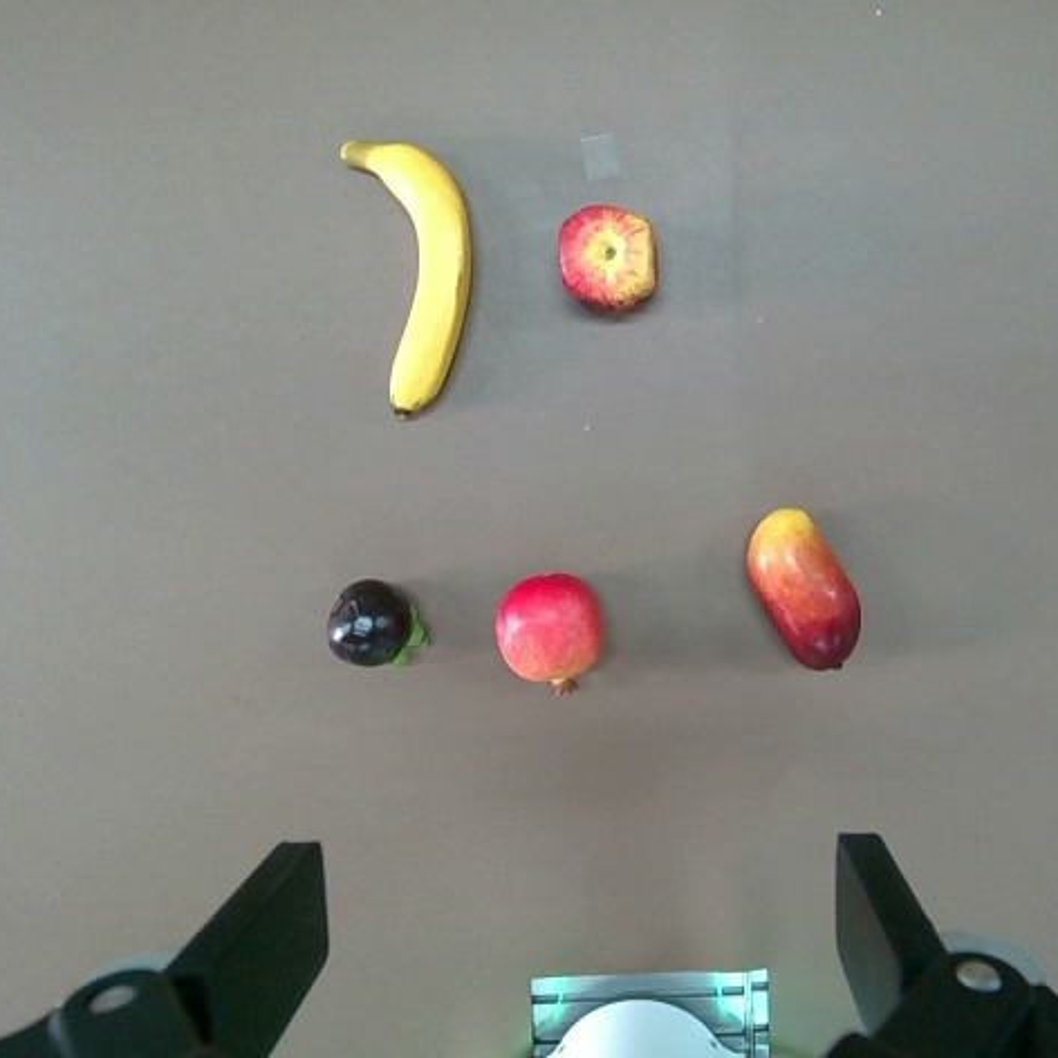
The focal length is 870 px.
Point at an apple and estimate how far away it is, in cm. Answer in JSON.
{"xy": [606, 240], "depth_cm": 56.3}
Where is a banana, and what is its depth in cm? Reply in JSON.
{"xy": [402, 166], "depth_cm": 58.8}
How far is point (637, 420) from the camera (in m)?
0.64
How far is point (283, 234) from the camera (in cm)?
61.8
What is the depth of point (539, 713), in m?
0.68
